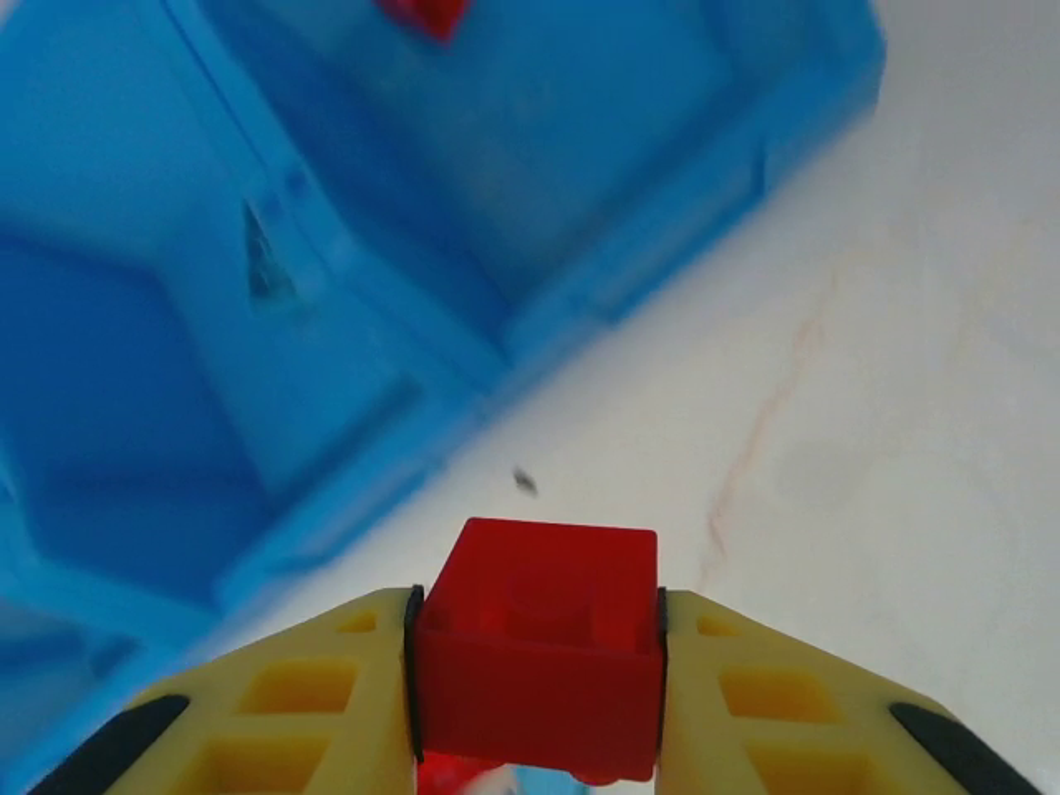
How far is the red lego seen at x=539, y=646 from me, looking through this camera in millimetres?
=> About 72 mm
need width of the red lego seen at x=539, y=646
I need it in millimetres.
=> About 28 mm
